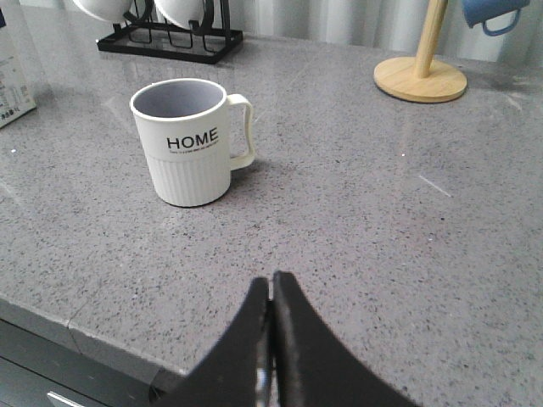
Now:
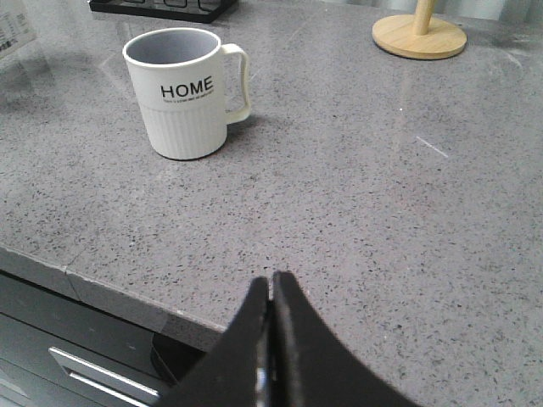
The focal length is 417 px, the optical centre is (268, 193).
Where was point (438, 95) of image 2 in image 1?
[440, 140]
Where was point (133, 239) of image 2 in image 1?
[136, 292]
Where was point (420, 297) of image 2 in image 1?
[426, 356]
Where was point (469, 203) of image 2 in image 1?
[473, 255]
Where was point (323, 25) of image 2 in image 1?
[325, 66]
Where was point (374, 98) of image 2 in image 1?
[376, 143]
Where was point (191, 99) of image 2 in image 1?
[196, 150]
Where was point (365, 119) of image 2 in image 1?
[367, 164]
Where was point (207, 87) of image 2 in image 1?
[212, 138]
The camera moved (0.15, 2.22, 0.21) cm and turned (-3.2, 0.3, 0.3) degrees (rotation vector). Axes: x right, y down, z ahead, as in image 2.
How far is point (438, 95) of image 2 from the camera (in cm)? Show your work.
Same point in image 1: (440, 140)
Lens distortion: small
Corrected for the turn = (440, 140) rotated by (3.2, -0.3, -0.3) degrees = (439, 115)
Parallax in y = 115 − 95 = 20 px
Pixels from centre = 115 − 193 = -78 px
Depth = (focal length × move down − pixels from centre × move ahead) ÷ parallax = (417 × 2.22 − (-78) × 0.21) ÷ 20 = (925.74 − (-16.38)) ÷ 20 = 942.12 ÷ 20 = 47.1 cm
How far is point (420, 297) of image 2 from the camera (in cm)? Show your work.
Same point in image 1: (426, 356)
Lens distortion: small
Corrected for the turn = (426, 356) rotated by (3.2, -0.3, -0.3) degrees = (421, 329)
Parallax in y = 329 − 297 = 32 px
Pixels from centre = 329 − 193 = 136 px
Depth = (focal length × move down − pixels from centre × move ahead) ÷ parallax = (417 × 2.22 − 136 × 0.21) ÷ 32 = (925.74 − 28.56) ÷ 32 = 897.18 ÷ 32 = 28.0 cm
